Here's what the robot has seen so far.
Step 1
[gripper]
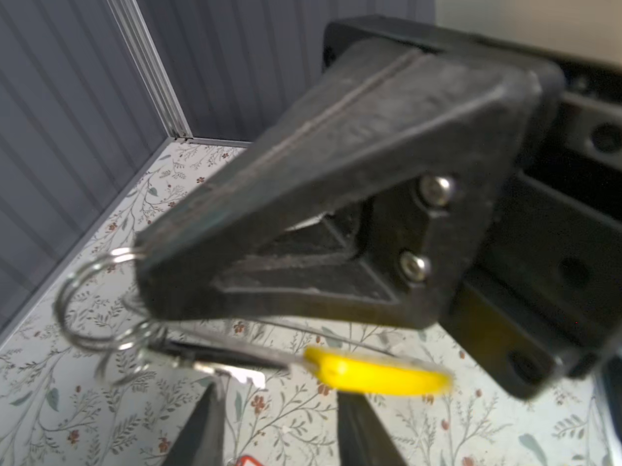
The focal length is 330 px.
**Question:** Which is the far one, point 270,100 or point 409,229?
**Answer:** point 270,100

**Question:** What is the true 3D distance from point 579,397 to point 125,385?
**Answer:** 19.1 in

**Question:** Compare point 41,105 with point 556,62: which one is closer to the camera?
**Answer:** point 556,62

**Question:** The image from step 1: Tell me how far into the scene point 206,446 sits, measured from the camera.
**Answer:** 2.8 in

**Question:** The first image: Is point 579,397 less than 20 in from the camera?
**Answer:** yes

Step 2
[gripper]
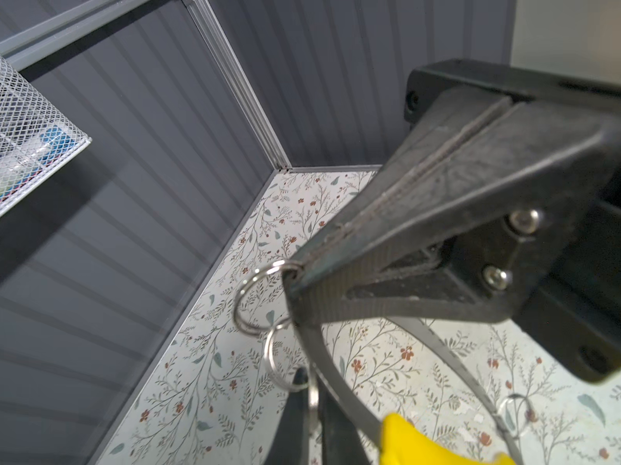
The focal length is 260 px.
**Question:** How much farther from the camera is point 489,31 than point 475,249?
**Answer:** 12.9 in

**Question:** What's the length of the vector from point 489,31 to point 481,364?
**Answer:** 18.5 in

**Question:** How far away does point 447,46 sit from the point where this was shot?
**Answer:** 17.6 in

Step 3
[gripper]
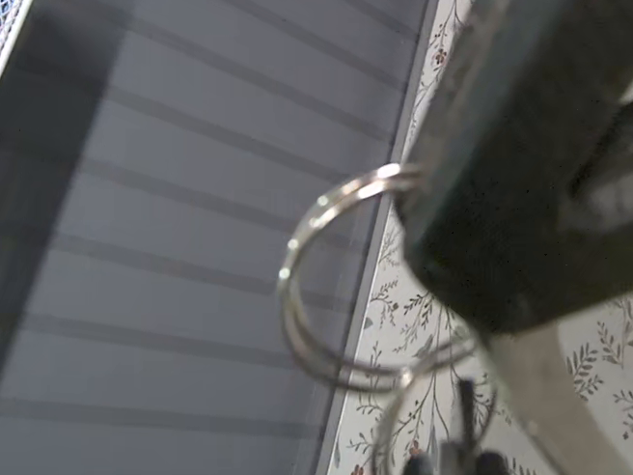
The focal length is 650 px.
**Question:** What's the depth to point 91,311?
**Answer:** 22.6 in

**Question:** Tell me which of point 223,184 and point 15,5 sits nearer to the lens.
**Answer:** point 15,5

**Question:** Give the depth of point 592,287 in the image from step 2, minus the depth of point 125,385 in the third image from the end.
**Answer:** -12.8 in

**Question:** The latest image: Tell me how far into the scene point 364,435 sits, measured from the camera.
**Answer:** 23.9 in

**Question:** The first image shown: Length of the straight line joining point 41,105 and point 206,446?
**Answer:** 24.3 in

